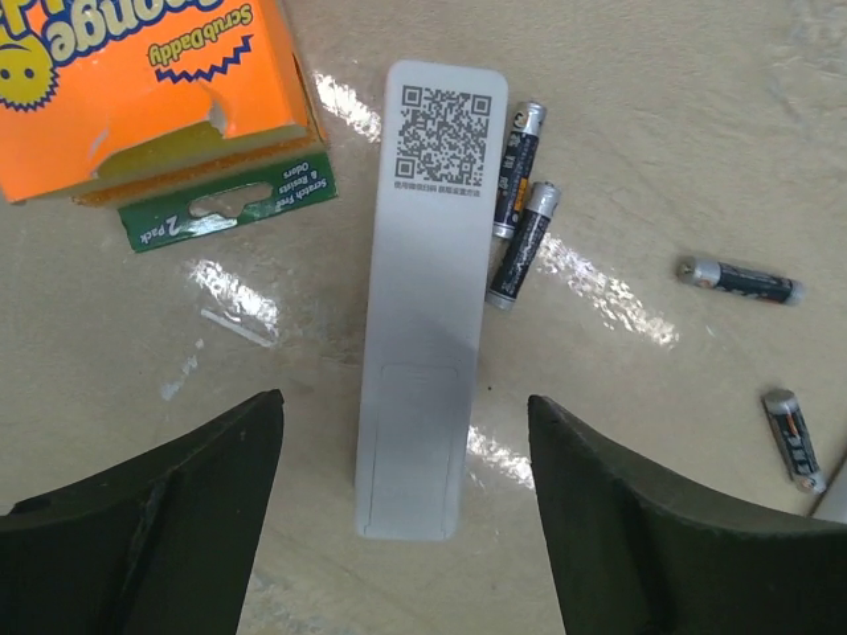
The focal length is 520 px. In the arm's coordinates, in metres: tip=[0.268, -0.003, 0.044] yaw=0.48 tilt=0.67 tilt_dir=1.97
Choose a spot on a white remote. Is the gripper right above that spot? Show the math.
White remote: at (445, 111)
Spot straight below the gripper: (402, 393)
Error right in the picture ≈ 0.012 m
Error up in the picture ≈ 0.083 m
Picture right, in the arm's axes = (cos(yaw), sin(yaw)) = (cos(0.48), sin(0.48)) = (0.887, 0.462)
Picture up, in the arm's axes = (-sin(yaw), cos(yaw)) = (-0.462, 0.887)
Move = error right × picture right + error up × picture up = 0.012 × (0.887, 0.462) + 0.083 × (-0.462, 0.887) = (-0.028, 0.079) m
Goal = tip + move = (0.268, -0.003) + (-0.028, 0.079) = (0.240, 0.076) m
Distance to move = √((-0.028)² + 0.079²) = 0.084 m
Lined up (within 0.02 m)? 0.084 ≥ 0.02, so no
